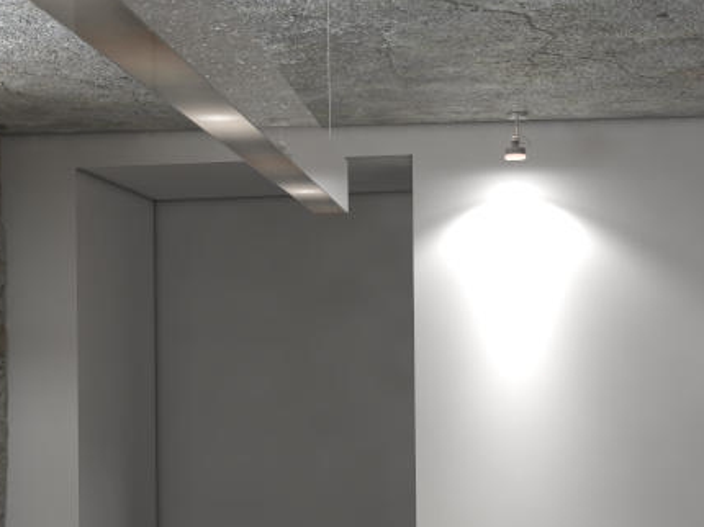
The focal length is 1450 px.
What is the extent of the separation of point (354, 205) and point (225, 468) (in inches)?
54.7

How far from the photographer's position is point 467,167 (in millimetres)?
5445

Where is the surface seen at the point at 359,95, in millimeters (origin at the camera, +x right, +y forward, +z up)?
(23, 4839, 554)

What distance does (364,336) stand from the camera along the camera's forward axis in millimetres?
6815

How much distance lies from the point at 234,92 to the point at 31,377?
13.3 feet

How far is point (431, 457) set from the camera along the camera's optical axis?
5.40 meters

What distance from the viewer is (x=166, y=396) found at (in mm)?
6879

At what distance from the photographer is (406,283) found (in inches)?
268

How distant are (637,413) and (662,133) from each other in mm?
1033

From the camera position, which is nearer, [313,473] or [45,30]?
[45,30]

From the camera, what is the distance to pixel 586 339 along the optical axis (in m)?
5.38

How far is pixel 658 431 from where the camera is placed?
5.34m

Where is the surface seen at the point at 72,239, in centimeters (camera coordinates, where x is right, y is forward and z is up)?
(-107, 556, 9)

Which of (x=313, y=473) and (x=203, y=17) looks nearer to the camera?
(x=203, y=17)

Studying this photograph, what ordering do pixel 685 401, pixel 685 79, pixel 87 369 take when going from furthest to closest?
pixel 87 369
pixel 685 401
pixel 685 79

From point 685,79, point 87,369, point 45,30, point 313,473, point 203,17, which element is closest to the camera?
point 203,17

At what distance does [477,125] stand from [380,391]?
5.85 ft

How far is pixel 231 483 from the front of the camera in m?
6.84

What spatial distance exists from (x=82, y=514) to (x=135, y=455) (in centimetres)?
89

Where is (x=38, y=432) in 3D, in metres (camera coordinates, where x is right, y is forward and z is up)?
(-1.21, 5.54, -0.65)

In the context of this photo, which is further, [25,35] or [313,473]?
[313,473]

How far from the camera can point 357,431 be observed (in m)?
6.79

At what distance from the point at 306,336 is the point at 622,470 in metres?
1.97
